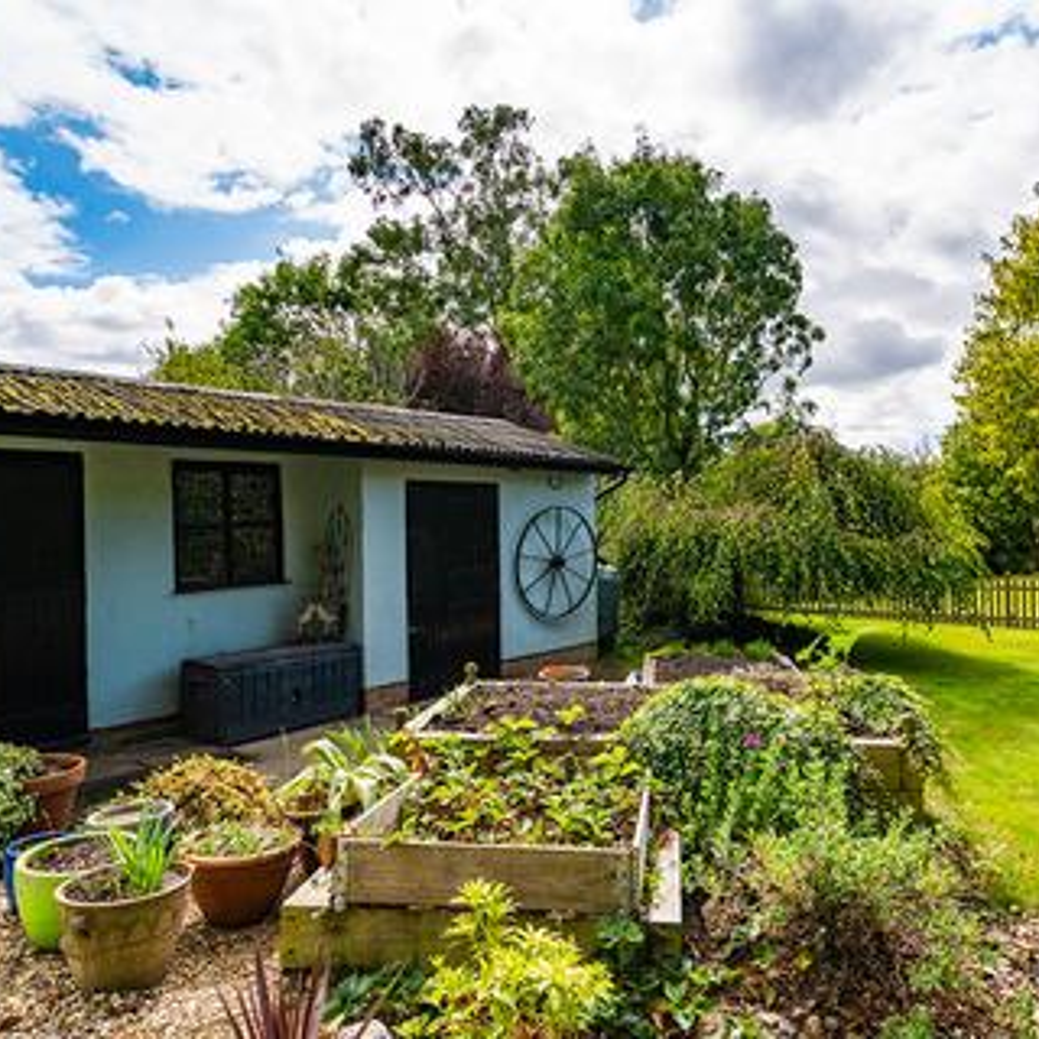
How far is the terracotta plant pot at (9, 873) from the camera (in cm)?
371.7
